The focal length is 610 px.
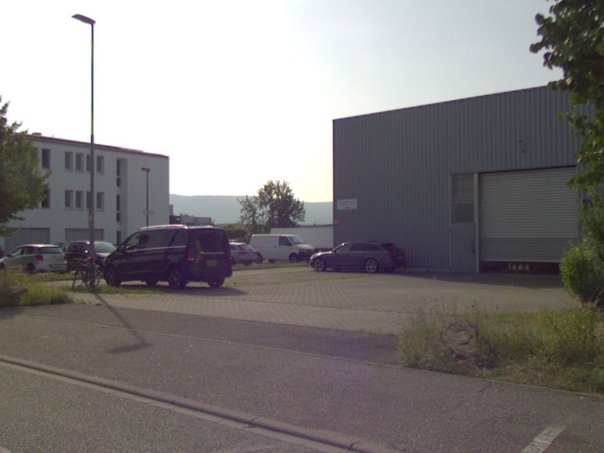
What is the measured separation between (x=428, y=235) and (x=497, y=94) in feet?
22.7

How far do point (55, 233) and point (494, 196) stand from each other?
33865 mm

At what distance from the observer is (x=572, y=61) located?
6.45m

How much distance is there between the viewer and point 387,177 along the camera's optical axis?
102 feet

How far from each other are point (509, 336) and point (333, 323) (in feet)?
11.3

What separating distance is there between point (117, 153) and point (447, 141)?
106 feet

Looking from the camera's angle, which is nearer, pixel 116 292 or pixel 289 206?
pixel 116 292

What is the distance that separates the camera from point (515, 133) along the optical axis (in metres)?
27.5

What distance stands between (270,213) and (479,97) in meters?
46.9

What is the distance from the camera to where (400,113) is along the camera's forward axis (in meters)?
30.7

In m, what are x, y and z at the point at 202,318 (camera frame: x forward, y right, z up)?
(11.40, -1.88, -1.70)

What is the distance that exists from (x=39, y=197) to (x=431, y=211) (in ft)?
58.4

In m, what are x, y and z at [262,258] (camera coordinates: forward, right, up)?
(41.37, -2.68, -2.10)

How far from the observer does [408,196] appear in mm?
30420

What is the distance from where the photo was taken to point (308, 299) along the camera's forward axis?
15263mm

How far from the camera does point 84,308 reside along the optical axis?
1346 centimetres

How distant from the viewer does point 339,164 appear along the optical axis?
3281cm

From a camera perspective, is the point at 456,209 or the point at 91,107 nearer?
the point at 91,107

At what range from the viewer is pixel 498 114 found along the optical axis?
1101 inches

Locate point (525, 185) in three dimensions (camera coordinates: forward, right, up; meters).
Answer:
(27.54, 9.60, 1.74)

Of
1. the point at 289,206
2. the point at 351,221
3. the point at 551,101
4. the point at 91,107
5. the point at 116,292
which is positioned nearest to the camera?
the point at 116,292

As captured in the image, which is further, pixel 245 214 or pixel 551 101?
pixel 245 214

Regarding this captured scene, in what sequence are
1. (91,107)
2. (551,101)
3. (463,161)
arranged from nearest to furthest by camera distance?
1. (91,107)
2. (551,101)
3. (463,161)
